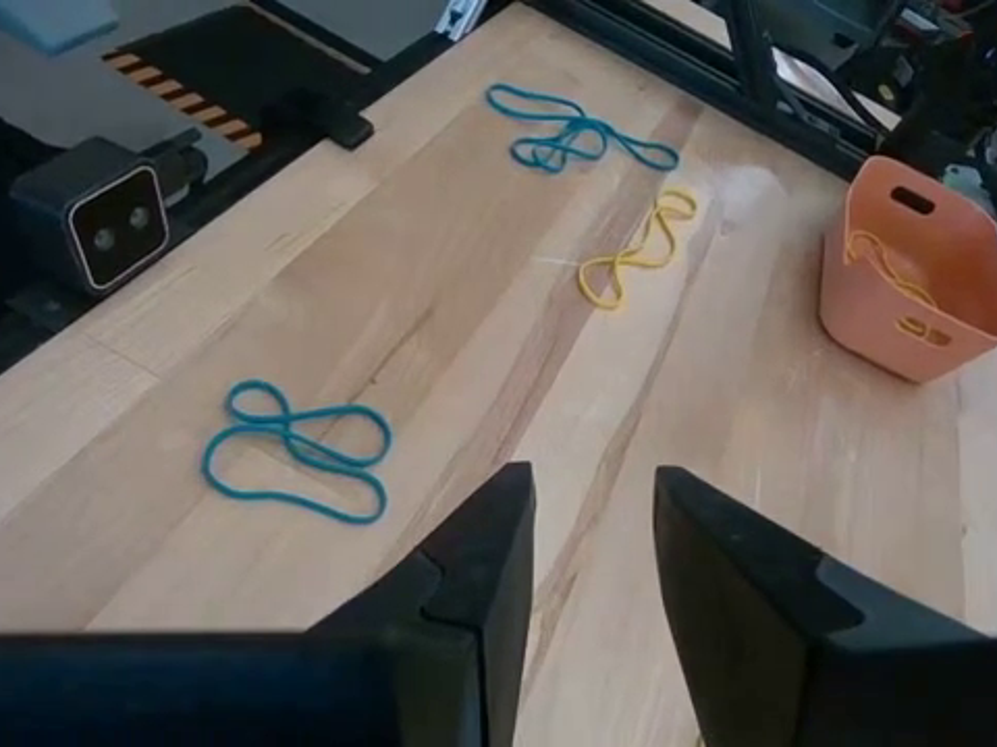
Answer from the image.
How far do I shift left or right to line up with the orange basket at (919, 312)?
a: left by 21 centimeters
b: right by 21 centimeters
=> b
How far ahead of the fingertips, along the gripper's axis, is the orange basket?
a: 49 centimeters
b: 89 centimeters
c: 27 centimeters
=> c
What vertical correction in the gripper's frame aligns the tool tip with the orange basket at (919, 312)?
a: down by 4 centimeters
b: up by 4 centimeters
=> a
